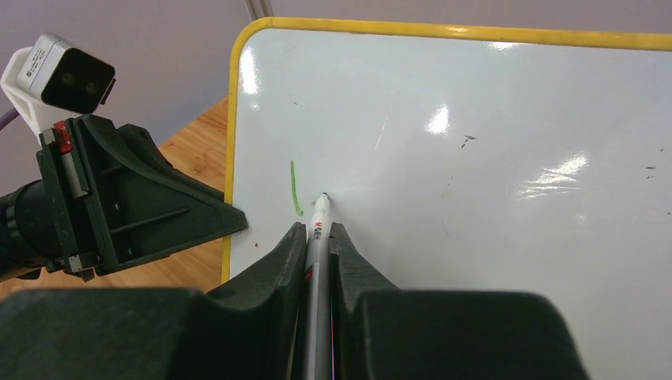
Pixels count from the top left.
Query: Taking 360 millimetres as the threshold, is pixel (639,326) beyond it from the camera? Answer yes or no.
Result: no
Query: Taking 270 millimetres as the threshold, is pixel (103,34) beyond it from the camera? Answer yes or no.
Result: yes
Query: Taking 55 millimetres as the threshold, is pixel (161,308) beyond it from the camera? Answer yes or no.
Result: no
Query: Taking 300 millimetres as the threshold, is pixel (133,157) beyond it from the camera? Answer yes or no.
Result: no
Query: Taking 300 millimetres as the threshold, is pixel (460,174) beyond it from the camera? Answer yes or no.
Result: no
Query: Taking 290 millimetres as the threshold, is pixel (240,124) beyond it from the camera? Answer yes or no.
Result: no
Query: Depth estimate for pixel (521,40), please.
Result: Roughly 155 millimetres.
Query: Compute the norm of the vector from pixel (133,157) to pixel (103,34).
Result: Straight line: 374 millimetres.
